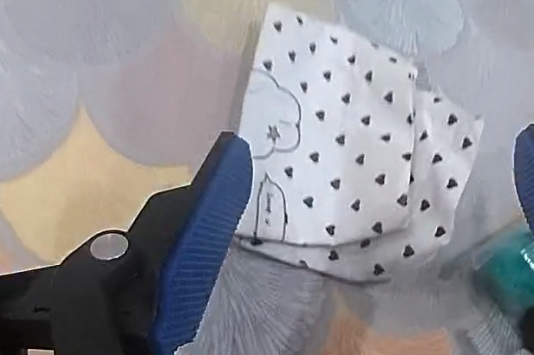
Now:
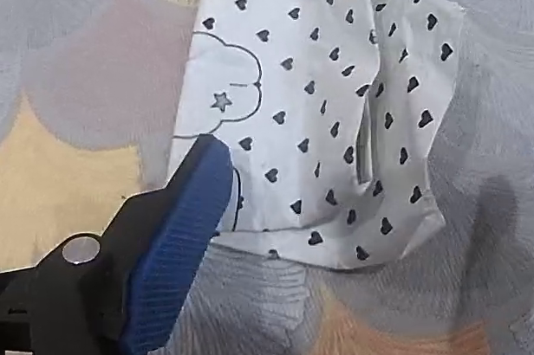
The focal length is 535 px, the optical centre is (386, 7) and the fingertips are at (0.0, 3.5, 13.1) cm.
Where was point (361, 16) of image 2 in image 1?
[399, 99]
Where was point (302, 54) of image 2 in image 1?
[334, 111]
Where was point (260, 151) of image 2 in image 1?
[299, 180]
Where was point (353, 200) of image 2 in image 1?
[393, 231]
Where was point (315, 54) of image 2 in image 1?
[347, 114]
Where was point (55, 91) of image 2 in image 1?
[112, 107]
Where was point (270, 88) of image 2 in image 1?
[307, 132]
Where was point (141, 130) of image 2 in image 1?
[192, 152]
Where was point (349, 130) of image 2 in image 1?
[395, 182]
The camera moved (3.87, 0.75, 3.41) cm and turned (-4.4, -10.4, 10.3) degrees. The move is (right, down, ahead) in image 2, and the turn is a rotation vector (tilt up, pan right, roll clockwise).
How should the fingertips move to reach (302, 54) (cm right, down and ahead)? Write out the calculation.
In image 1: (334, 111)
Lens distortion: small
Without the rotation = (334, 111) rotated by (4.4, 10.4, -10.3) degrees = (447, 68)
Disparity in x = 447 - 302 = 145 px
Pixels from centre = 447 - 386 = 61 px
Depth = (focal length * move right - pixels from centre * move ahead) / disparity = (535 * 3.87 - 61 * 3.41) / 145 = (2070.45 - 208.01) / 145 = 1862.44 / 145 = 12.8 cm
Right of the camera = (x - centre x) * depth / focal length = (302 - 386) * 12.8 / 535 = -2.0 cm
Down from the camera = (y - centre y) * depth / focal length = (54 - 7) * 12.8 / 535 = 1.1 cm
From the fingertips = (right, down, depth) - fingertips = (-2.0, 1.1, 12.8) - (0.0, 3.5, 13.1) = (-2.0, -2.4, -0.3) cm
If I closed now, would that point be between the fingertips? no
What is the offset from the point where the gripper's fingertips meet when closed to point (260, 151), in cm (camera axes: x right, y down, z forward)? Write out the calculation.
In image 1: (299, 180)
Lens distortion: small
Without the rotation = (299, 180) rotated by (4.4, 10.4, -10.3) degrees = (425, 138)
Disparity in x = 425 - 260 = 165 px
Pixels from centre = 425 - 386 = 39 px
Depth = (focal length * move right - pixels from centre * move ahead) / disparity = (535 * 3.87 - 39 * 3.41) / 165 = (2070.45 - 132.99) / 165 = 1937.46 / 165 = 11.7 cm
Right of the camera ~ -2.9 cm
Down from the camera ~ 3.4 cm
From the fingertips = (right, down, depth) - fingertips = (-2.9, 3.4, 11.7) - (0.0, 3.5, 13.1) = (-2.9, -0.1, -1.4) cm
If I closed now, would that point be between the fingertips? maybe
